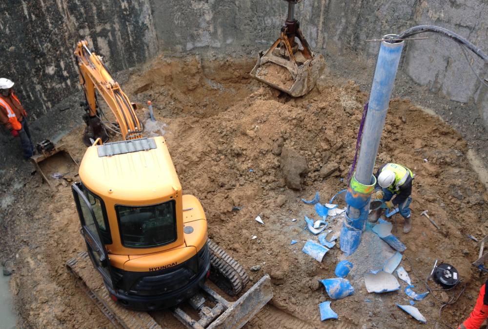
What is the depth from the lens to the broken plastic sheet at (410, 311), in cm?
481.2
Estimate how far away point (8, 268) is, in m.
5.660
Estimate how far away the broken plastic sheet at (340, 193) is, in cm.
624.6
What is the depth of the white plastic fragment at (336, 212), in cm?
608.2
